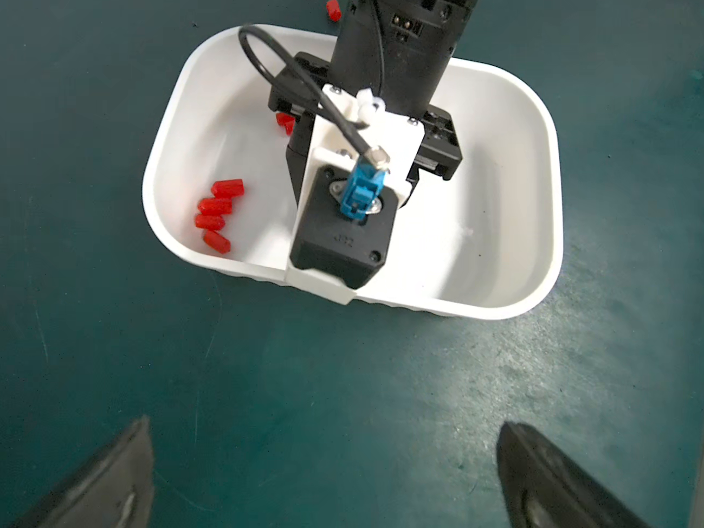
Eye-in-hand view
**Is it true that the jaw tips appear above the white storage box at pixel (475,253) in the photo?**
no

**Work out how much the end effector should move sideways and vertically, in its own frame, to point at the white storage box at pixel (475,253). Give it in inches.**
4.2 in right / 1.7 in down

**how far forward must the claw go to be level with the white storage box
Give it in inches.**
about 6.9 in

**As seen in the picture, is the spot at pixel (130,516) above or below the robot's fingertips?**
below

